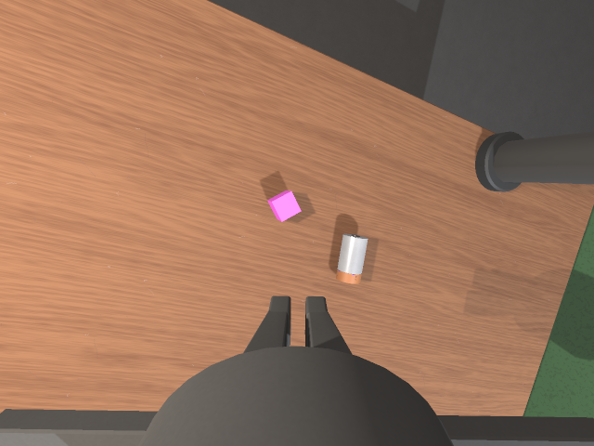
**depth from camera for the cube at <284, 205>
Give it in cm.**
36.6

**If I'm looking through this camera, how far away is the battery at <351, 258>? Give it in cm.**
39.7

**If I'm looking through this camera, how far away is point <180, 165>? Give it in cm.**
35.2

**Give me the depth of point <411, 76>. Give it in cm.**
117.0

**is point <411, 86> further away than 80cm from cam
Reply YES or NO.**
YES.

